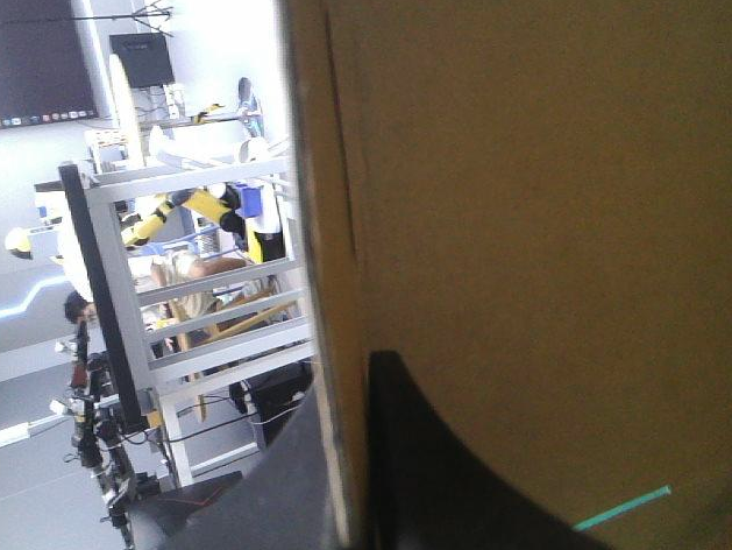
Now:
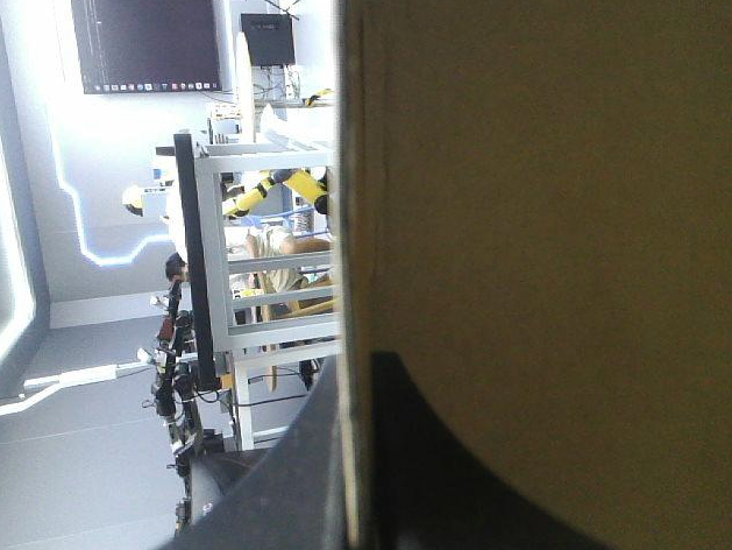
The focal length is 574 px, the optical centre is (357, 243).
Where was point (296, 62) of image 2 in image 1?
[176, 80]
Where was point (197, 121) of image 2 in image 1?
[78, 152]
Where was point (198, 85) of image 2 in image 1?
[72, 114]
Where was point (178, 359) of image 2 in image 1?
[97, 405]
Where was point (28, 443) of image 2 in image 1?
out of view
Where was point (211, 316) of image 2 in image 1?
[127, 353]
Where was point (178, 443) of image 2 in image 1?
[111, 493]
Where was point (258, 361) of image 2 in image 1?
[184, 393]
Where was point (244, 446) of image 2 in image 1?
[183, 483]
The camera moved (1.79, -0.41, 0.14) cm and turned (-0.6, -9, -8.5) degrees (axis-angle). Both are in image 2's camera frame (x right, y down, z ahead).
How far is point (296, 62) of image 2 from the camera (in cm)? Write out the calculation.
Same point in image 1: (176, 80)
Lens distortion: small
Without the rotation = (176, 80) rotated by (0.6, 9, 8.5) degrees = (296, 61)
Shift in y = 61 - 62 = -1 px, too small to triangulate
Estimated depth ≈ 530.3 cm
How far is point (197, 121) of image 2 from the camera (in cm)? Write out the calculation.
Same point in image 1: (78, 152)
Lens distortion: small
Without the rotation = (78, 152) rotated by (0.6, 9, 8.5) degrees = (197, 120)
Shift in y = 120 - 121 = -1 px, too small to triangulate
Estimated depth ≈ 565.7 cm
